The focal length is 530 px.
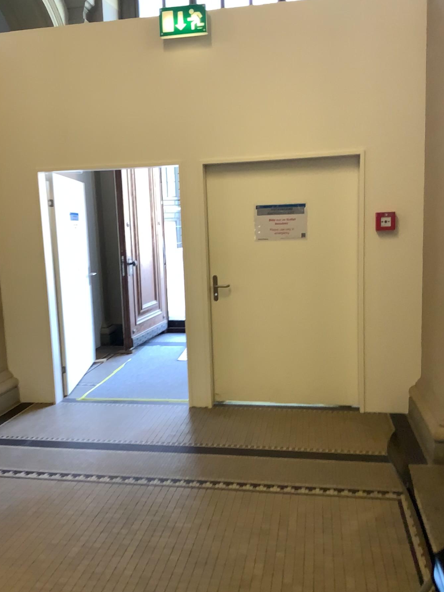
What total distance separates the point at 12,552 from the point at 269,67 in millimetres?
3532

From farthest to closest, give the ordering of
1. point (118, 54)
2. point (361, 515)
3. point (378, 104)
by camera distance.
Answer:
1. point (118, 54)
2. point (378, 104)
3. point (361, 515)

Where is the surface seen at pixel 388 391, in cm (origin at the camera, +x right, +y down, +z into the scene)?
(131, 75, 413)

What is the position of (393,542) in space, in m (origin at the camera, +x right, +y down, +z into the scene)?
(0.81, 1.16, 2.50)

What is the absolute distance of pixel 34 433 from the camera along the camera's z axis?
12.9 ft

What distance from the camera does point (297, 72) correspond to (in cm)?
390

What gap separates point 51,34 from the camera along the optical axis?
422cm

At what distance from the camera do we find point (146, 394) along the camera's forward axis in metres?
4.79

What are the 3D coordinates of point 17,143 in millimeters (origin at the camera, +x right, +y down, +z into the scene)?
(-1714, -1272, 4383)

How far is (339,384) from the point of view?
4.30 m

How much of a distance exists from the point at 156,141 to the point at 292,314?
5.79ft

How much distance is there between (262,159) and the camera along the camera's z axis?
13.2ft

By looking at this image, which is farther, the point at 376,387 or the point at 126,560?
the point at 376,387

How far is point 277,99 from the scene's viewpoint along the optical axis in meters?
3.95

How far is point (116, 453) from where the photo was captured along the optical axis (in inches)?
138

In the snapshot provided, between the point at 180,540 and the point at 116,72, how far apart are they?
341cm

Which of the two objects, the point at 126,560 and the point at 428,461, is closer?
the point at 126,560

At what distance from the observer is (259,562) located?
2.39 m

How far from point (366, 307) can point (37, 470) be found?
260cm

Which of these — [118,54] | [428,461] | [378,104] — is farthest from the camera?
[118,54]

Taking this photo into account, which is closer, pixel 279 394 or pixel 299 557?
pixel 299 557

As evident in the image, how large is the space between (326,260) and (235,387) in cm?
131

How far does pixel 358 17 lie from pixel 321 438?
3.02 meters
